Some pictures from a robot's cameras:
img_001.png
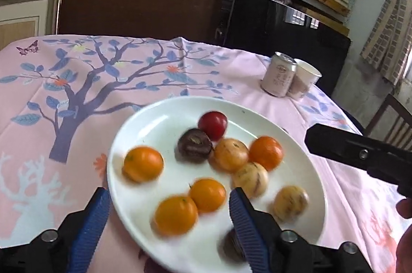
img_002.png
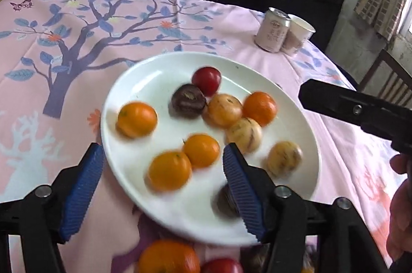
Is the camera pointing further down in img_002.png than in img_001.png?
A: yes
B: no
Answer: A
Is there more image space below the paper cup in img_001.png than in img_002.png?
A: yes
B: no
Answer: B
